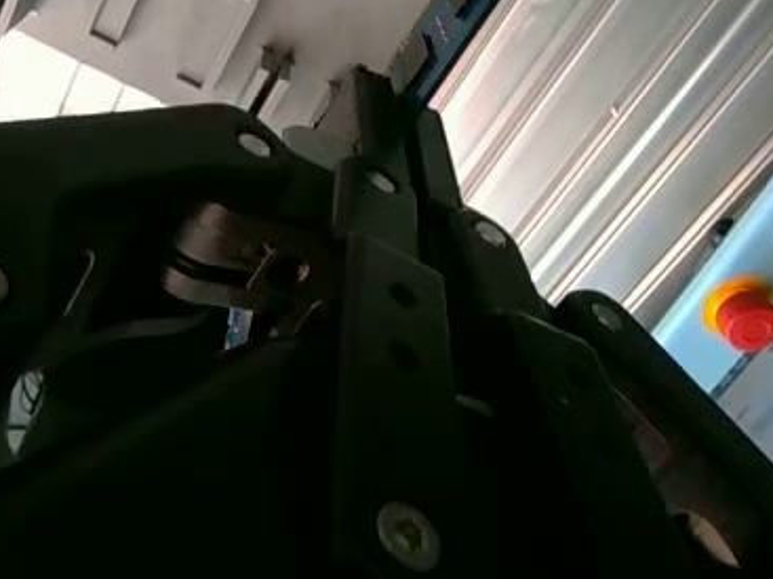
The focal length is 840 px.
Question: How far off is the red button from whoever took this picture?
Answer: 39.8 centimetres.

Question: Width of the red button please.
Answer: 2.7 centimetres.

